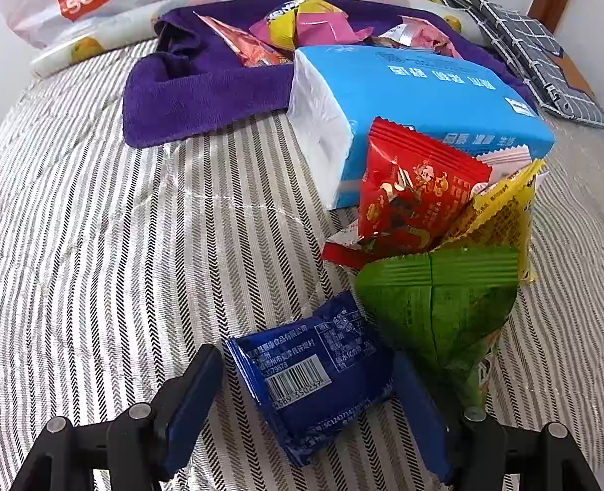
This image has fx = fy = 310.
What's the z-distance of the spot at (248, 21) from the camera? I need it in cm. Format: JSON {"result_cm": 28.1}
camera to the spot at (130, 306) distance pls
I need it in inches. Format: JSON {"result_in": 4.9}
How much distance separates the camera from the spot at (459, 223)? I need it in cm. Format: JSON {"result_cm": 11.6}
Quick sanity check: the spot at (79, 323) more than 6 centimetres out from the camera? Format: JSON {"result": true}
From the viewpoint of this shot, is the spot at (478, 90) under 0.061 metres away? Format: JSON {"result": false}
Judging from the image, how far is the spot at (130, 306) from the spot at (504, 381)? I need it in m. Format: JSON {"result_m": 0.187}
